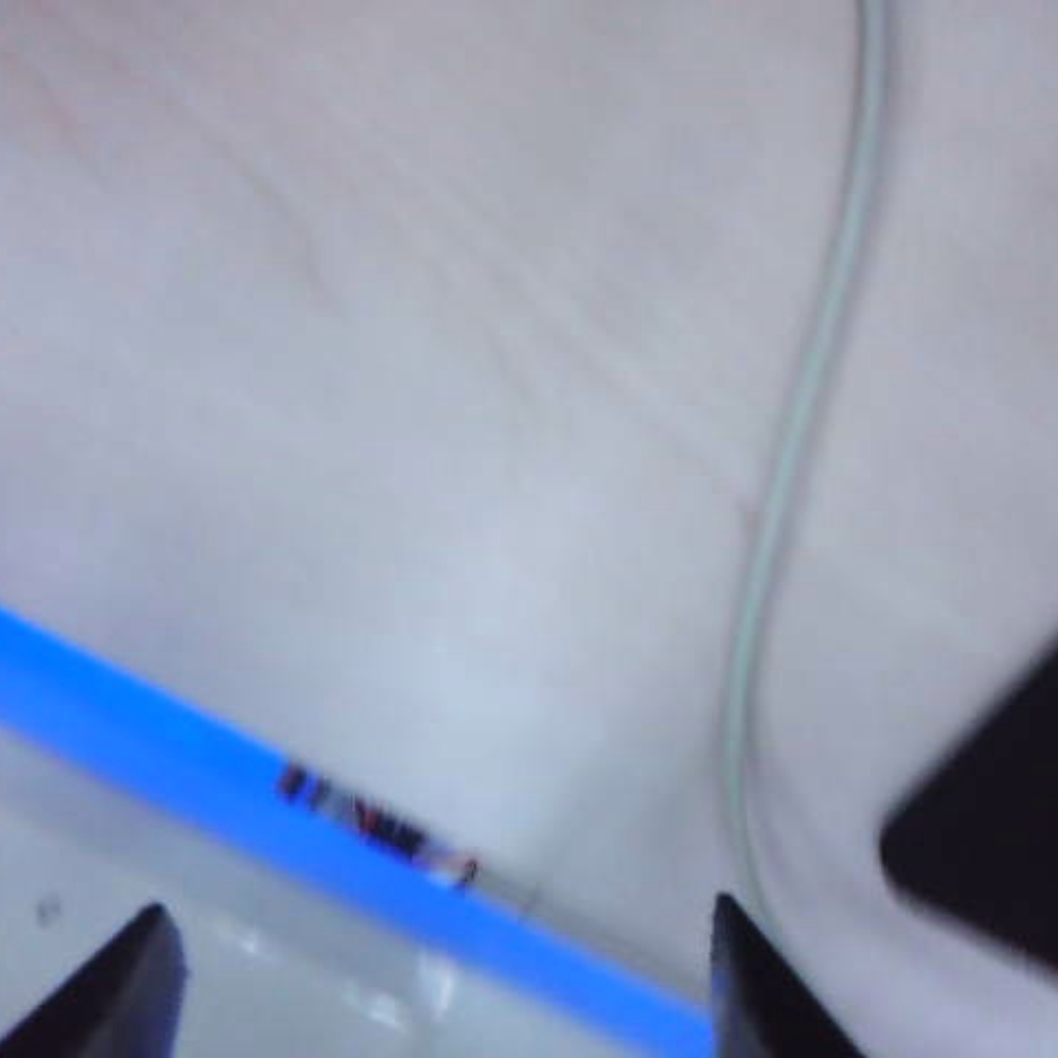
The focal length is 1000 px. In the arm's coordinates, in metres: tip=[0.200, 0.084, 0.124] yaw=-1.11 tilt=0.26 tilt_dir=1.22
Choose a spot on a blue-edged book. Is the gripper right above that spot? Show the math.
Blue-edged book: at (162, 739)
Where the gripper would land: (604, 544)
Offset right in the picture ≈ -0.098 m
Offset up in the picture ≈ -0.055 m
Picture right, in the arm's axes = (cos(yaw), sin(yaw)) = (cos(-1.11), sin(-1.11)) = (0.445, -0.896)
Picture up, in the arm's axes = (-sin(yaw), cos(yaw)) = (0.896, 0.445)
Move = offset right * picture right + offset up * picture up = -0.098 * (0.445, -0.896) + (-0.055) * (0.896, 0.445) = (-0.093, 0.063) m
Target = tip + move = (0.200, 0.084) + (-0.093, 0.063) = (0.107, 0.147) m
Distance to move = sqrt((-0.093)^2 + 0.063^2) = 0.112 m
Lined up (within 0.02 m)? 0.112 >= 0.02, so no
